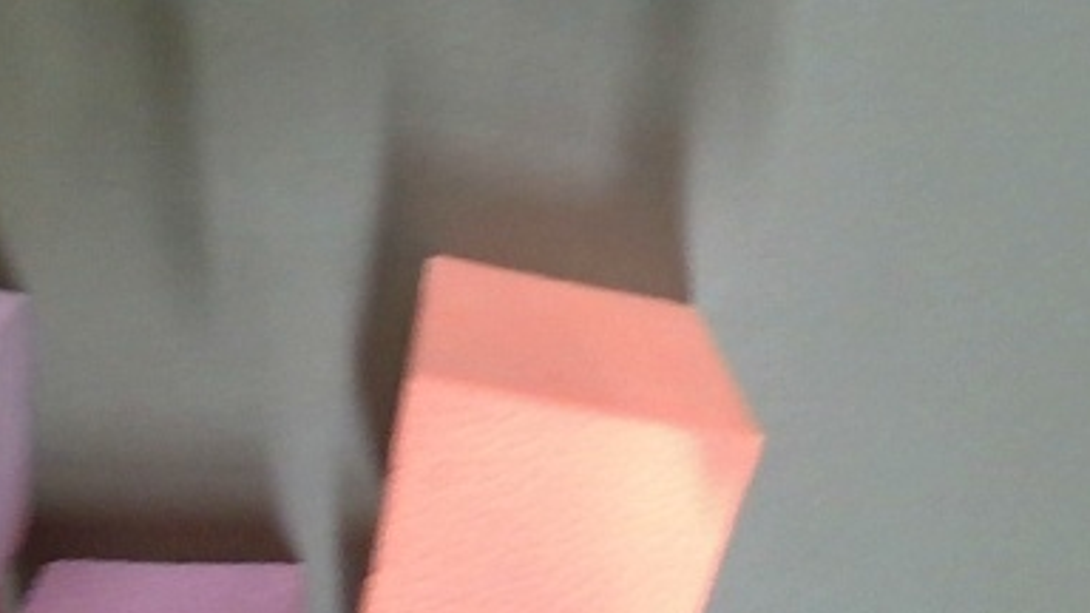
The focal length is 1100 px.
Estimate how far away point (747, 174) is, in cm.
22.8
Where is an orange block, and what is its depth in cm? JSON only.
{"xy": [574, 446], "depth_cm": 17.9}
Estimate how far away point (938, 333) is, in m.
0.247
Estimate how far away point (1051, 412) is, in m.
0.259
